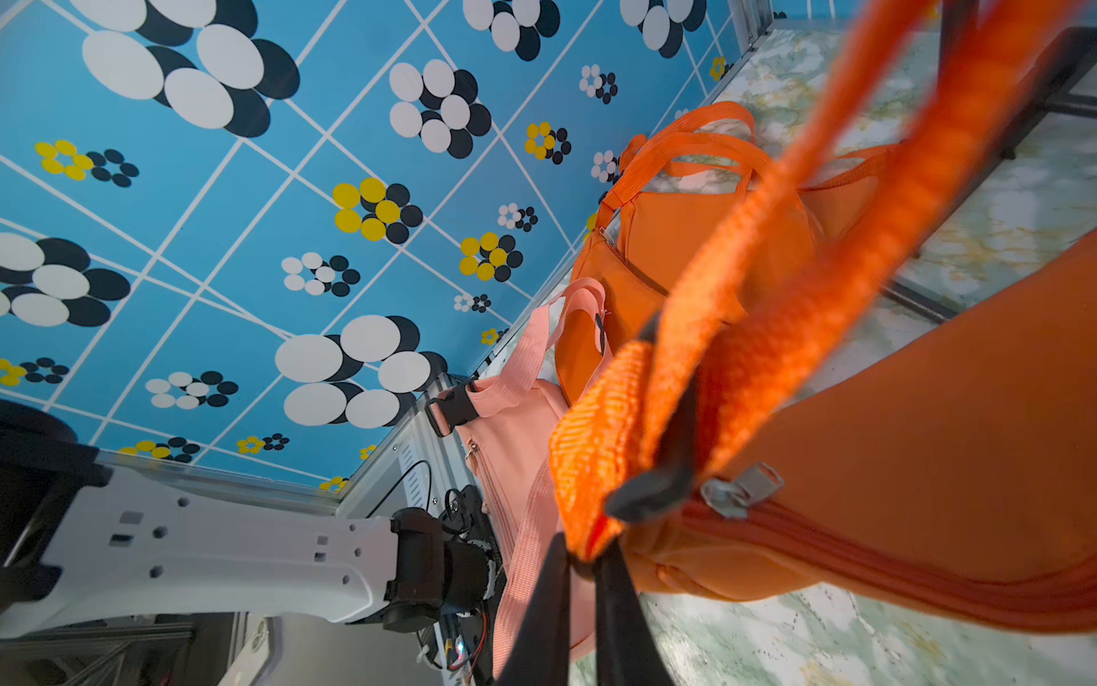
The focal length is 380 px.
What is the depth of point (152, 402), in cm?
48.2
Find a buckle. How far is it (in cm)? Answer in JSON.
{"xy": [459, 413], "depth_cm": 42.7}
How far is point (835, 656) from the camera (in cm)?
25.9
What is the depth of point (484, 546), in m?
0.44
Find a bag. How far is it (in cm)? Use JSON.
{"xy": [504, 413], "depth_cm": 44.6}
